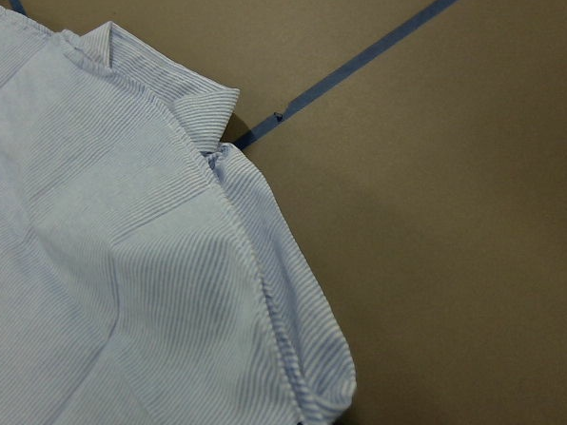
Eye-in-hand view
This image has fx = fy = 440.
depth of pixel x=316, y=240 264mm.
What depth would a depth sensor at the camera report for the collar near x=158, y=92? 316mm.
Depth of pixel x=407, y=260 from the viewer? 248mm.
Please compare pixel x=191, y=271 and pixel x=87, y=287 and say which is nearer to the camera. Pixel x=191, y=271.
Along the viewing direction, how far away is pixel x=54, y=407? 252mm.
